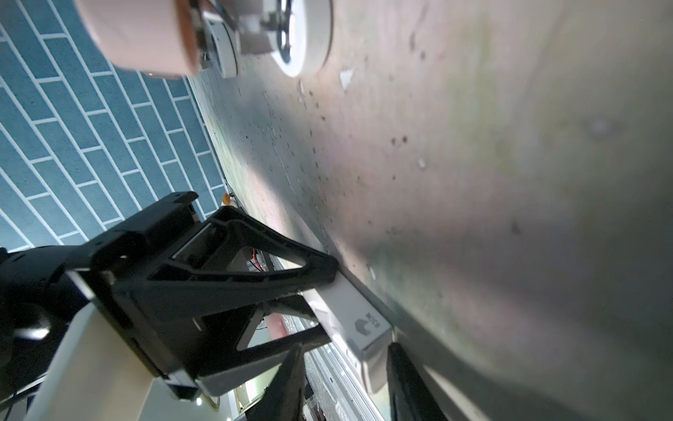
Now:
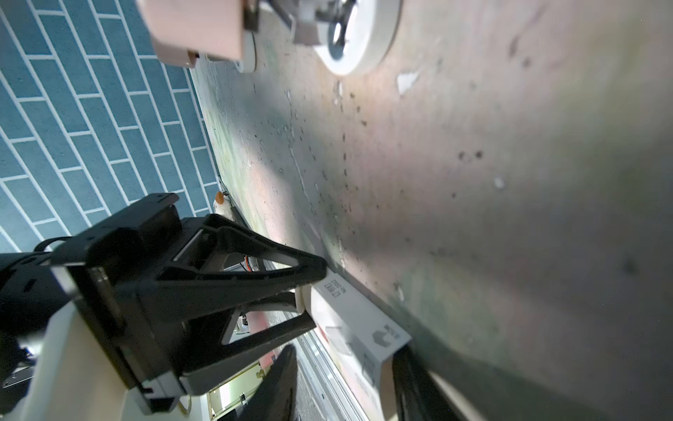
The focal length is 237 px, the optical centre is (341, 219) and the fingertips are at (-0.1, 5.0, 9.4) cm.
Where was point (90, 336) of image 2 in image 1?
[110, 329]
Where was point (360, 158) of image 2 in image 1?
[325, 150]
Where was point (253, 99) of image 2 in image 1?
[239, 102]
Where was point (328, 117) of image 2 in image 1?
[297, 114]
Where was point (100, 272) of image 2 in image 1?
[109, 275]
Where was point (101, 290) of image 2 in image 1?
[112, 291]
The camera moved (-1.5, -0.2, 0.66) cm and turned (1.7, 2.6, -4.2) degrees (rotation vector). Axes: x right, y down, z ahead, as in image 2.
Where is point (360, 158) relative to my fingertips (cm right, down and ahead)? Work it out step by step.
In image 1: (325, 150)
Lens distortion: small
Without the rotation = (325, 150) rotated by (-1.7, -2.6, 4.2) degrees = (319, 156)
Disparity in x = 319 − 360 = -41 px
Pixels from centre = 319 − 341 = -22 px
Depth = (focal length × move right − pixels from centre × move ahead) ÷ disparity = (237 × (-1.5) − (-22) × 0.66) ÷ (-41) = (-355.5 − (-14.52)) ÷ (-41) = -340.98 ÷ (-41) = 8.3 cm
Right of the camera ≈ 0.6 cm
Down from the camera ≈ -2.0 cm
From the fingertips = (right, down, depth) − fingertips = (0.6, -2.0, 8.3) − (-0.1, 5.0, 9.4) = (0.7, -7.0, -1.1) cm
Between the fingers? no
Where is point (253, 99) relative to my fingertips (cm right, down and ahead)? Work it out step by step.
In image 1: (239, 102)
Lens distortion: small
Without the rotation = (239, 102) rotated by (-1.7, -2.6, 4.2) degrees = (236, 101)
Disparity in x = 236 − 253 = -17 px
Pixels from centre = 236 − 341 = -105 px
Depth = (focal length × move right − pixels from centre × move ahead) ÷ disparity = (237 × (-1.5) − (-105) × 0.66) ÷ (-17) = (-355.5 − (-69.3)) ÷ (-17) = -286.2 ÷ (-17) = 16.8 cm
Right of the camera ≈ -6.3 cm
Down from the camera ≈ -8.0 cm
From the fingertips = (right, down, depth) − fingertips = (-6.3, -8.0, 16.8) − (-0.1, 5.0, 9.4) = (-6.2, -13.0, 7.4) cm
Between the fingers? no
